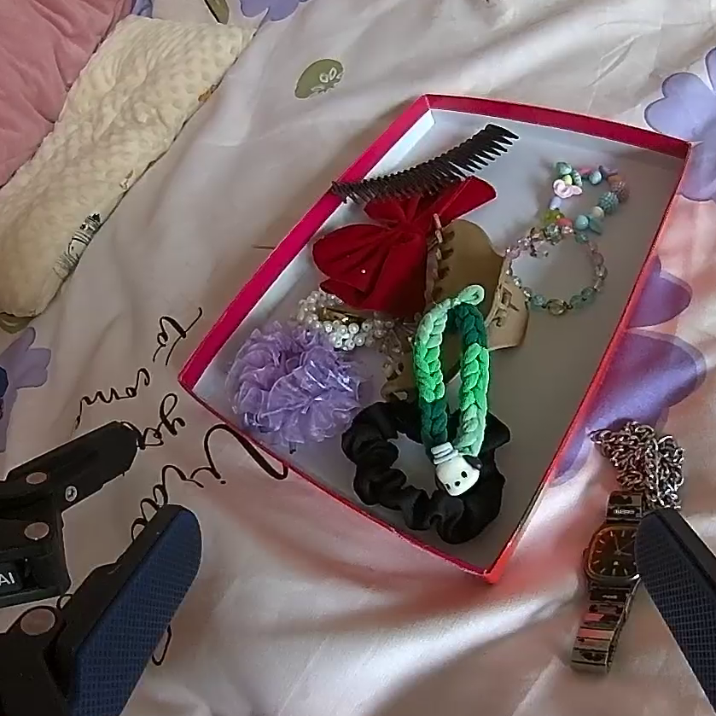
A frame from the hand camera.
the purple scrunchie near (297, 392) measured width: 2.5 inches
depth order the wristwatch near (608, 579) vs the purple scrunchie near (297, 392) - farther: the purple scrunchie
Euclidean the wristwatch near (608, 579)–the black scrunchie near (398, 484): 3.9 inches
